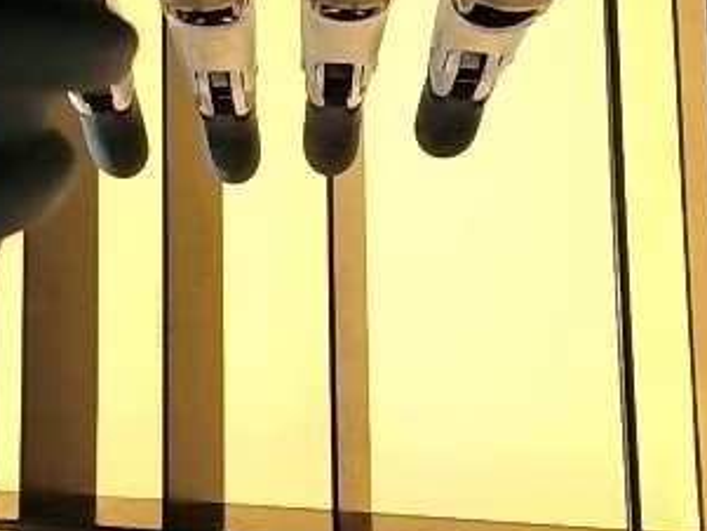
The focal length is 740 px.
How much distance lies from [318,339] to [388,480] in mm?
157

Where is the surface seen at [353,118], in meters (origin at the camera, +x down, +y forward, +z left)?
(-0.032, 0.175, 0.001)

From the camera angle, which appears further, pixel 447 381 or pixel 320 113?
pixel 447 381

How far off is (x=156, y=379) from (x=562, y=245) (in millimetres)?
428

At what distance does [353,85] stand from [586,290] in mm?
599

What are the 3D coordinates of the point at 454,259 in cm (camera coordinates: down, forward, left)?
(-0.3, 75.1, -9.4)

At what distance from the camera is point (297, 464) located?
0.75 meters

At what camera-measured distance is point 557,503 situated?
693 mm

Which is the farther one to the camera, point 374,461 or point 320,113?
point 374,461

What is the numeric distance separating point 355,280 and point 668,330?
27.8 cm

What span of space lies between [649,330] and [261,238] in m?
0.37

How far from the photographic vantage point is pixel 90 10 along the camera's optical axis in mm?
60

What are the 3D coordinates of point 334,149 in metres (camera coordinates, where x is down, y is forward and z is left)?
(-0.027, 0.182, 0.005)

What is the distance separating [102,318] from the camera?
0.81 meters

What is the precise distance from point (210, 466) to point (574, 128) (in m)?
0.48

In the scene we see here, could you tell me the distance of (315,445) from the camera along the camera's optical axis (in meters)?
0.75

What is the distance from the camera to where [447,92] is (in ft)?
0.53

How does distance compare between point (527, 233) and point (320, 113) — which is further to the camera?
point (527, 233)

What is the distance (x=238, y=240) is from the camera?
80.1 centimetres

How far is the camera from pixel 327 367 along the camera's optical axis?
0.76 m

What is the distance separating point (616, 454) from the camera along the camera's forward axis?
27.10 inches
